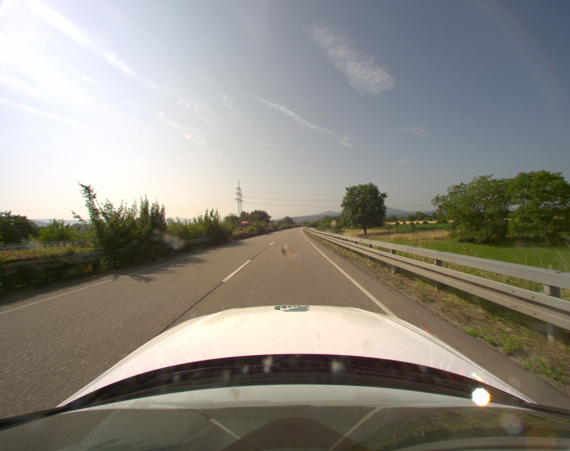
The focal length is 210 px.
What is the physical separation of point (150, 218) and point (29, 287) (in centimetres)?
538

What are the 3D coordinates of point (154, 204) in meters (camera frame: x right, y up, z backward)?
(-6.90, 1.02, -10.96)

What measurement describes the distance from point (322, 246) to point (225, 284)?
11301 mm

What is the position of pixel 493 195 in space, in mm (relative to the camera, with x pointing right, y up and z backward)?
(34949, 4769, -36398)

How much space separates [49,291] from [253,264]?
5.86 meters

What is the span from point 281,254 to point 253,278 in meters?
5.74

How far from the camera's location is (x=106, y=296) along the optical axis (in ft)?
16.6

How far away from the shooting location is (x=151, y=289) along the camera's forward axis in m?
5.47

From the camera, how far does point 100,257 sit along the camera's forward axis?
8.11 metres

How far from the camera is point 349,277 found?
6340 mm

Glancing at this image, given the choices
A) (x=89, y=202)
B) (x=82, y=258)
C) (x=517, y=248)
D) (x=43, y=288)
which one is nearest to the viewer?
(x=43, y=288)

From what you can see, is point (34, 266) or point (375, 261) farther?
point (375, 261)

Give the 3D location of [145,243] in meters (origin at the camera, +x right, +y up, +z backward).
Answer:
(-6.61, -0.88, -9.79)

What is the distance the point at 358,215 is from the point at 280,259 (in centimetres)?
5543

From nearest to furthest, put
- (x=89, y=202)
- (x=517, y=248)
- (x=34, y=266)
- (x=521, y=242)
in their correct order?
(x=34, y=266) < (x=89, y=202) < (x=517, y=248) < (x=521, y=242)

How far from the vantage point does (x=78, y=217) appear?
7.89m

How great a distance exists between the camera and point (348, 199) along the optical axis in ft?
216

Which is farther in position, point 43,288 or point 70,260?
point 70,260

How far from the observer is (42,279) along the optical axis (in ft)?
20.3

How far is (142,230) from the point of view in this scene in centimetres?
955

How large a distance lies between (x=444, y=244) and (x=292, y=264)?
143 ft

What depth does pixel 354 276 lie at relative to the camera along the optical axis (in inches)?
252
